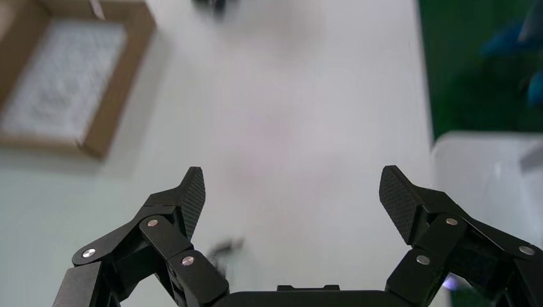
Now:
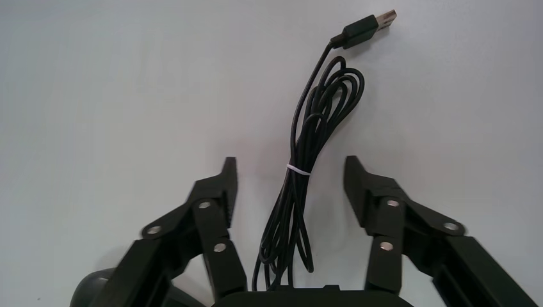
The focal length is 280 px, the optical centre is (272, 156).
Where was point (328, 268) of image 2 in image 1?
out of view
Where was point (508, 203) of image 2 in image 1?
out of view
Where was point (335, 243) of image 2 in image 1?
out of view
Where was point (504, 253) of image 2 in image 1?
out of view
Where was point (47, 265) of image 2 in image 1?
out of view
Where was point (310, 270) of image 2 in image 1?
out of view
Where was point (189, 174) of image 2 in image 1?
out of view
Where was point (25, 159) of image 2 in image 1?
out of view
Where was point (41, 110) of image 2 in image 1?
out of view
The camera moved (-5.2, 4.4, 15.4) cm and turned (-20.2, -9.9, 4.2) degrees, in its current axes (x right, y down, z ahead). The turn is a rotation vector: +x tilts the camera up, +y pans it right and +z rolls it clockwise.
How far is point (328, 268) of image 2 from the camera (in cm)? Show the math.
In image 1: out of view, so can't triangulate
Depth by eye ≈ 17.7 cm
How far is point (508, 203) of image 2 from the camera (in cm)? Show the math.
In image 1: out of view, so can't triangulate
Depth by eye ≈ 15.2 cm
